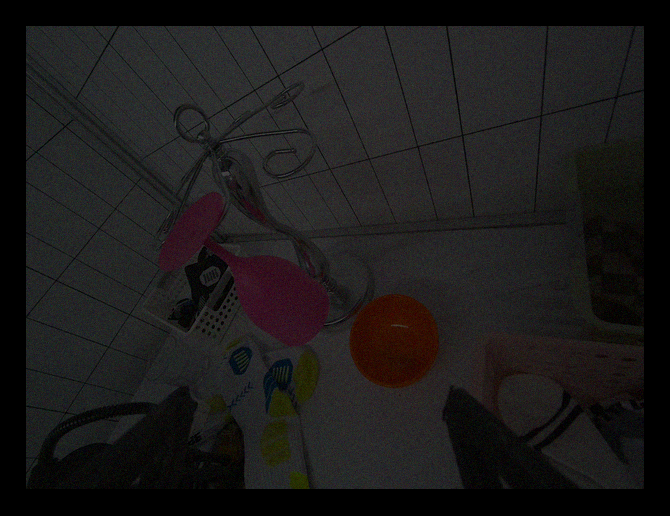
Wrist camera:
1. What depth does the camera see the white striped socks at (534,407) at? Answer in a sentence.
The camera's distance to the white striped socks at (534,407) comes out to 27.1 centimeters.
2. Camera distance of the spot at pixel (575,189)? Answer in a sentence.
The spot at pixel (575,189) lies at roughly 30.5 centimeters from the camera.
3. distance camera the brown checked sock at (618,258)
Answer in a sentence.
From the lens, the brown checked sock at (618,258) is about 29.0 centimeters away.
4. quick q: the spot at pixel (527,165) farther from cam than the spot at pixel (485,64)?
yes
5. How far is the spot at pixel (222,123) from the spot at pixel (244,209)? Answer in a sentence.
Going straight from the spot at pixel (222,123) to the spot at pixel (244,209) covers 26.3 centimeters.
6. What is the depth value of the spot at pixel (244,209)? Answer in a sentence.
The distance between the lens and the spot at pixel (244,209) is 31.2 centimeters.
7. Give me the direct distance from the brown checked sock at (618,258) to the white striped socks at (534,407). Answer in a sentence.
A string stretched from the brown checked sock at (618,258) to the white striped socks at (534,407) would measure 16.8 centimeters.
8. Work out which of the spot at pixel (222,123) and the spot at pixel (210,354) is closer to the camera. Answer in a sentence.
Between the spot at pixel (222,123) and the spot at pixel (210,354), the lens is nearest to the spot at pixel (222,123).
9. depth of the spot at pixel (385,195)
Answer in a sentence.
The estimated depth of the spot at pixel (385,195) from the camera is 49.1 centimeters.
